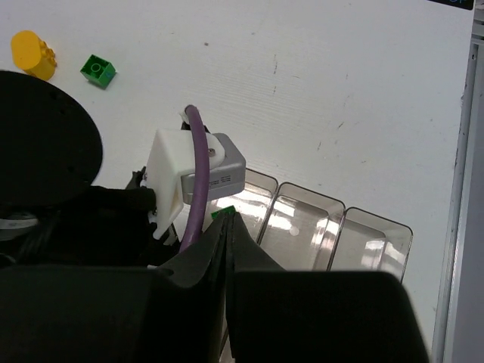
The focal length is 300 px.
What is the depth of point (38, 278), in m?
0.033
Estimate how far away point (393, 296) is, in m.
0.032
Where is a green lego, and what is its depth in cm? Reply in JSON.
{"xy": [98, 69], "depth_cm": 41.2}
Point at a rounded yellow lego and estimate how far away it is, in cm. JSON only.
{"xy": [34, 57], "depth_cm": 40.5}
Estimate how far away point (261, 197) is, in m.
0.393
